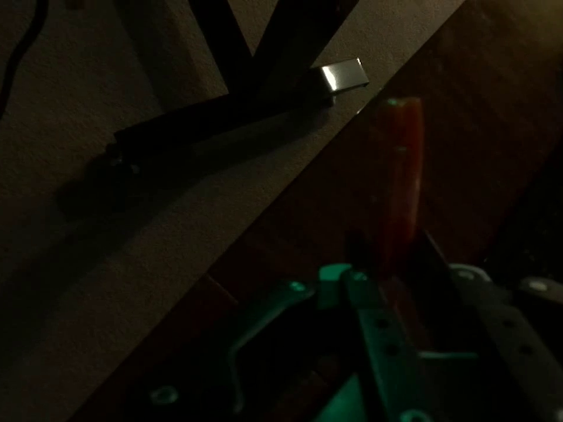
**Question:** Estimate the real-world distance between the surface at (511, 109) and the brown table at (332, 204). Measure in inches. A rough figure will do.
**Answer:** 8 in

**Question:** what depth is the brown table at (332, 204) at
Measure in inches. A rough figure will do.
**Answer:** It's about 12 in away.

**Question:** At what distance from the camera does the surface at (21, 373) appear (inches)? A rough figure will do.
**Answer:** About 36 in.

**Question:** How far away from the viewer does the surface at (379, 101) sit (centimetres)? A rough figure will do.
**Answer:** Close to 33 cm.

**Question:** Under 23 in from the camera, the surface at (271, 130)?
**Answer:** no

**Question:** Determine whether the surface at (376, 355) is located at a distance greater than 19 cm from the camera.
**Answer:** no

